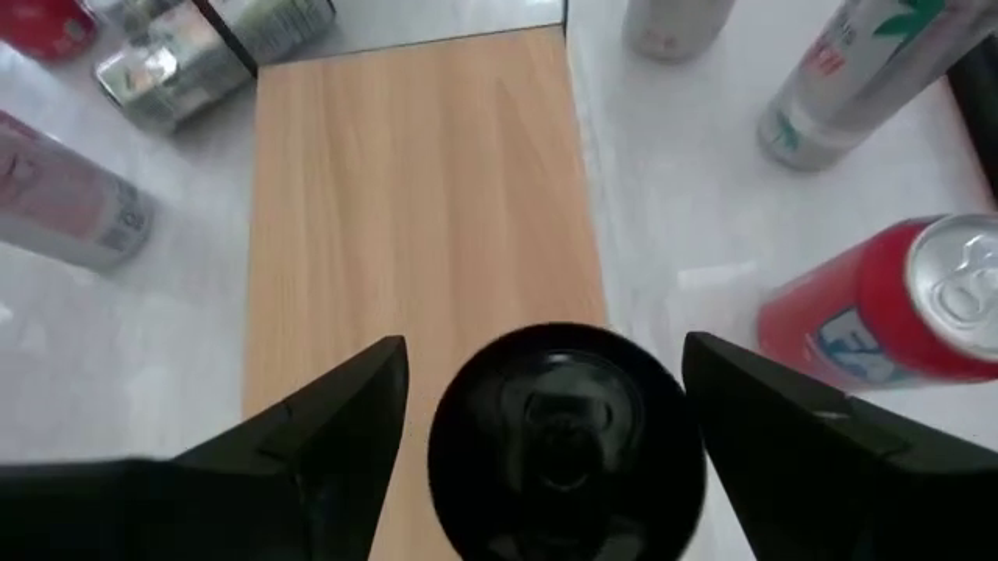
What is the Euclidean distance from the gripper fingertips to the slim white can at (671,25)? I need it in cm. Tell me briefly.
I'd put it at 29.4cm.
I need to center on the red Fanta can at (881,321). Shift left or right? Tell me briefly.
Looks like right.
if the hand moves 20cm straight ahead, does it still fall short of the red Fanta can at (881,321)
Answer yes or no.
no
